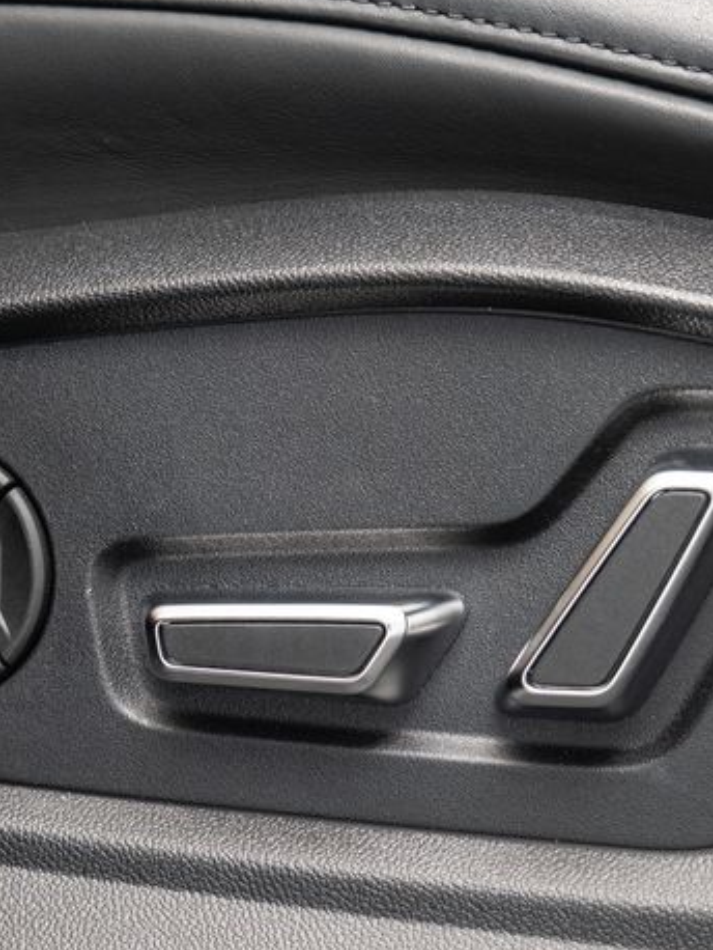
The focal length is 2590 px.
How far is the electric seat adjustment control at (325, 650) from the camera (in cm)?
46.7
